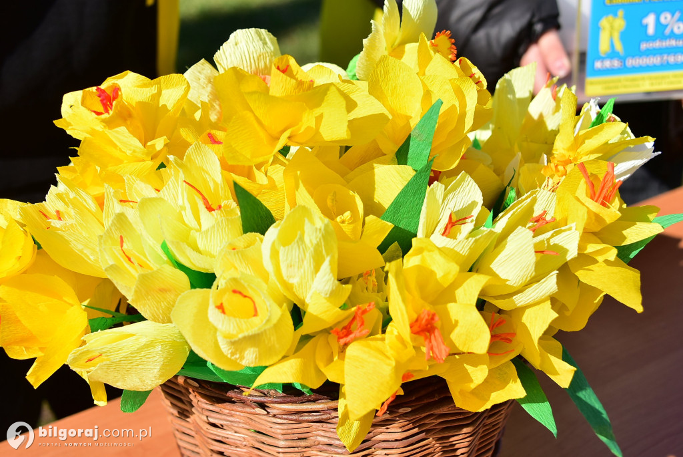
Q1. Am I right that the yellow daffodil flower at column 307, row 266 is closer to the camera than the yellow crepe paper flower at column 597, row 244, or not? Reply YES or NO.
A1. YES

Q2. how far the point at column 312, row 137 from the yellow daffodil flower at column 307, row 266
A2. 0.092 meters

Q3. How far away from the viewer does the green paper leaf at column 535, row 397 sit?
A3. 0.505 meters

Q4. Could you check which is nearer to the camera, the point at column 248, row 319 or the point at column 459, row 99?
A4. the point at column 248, row 319

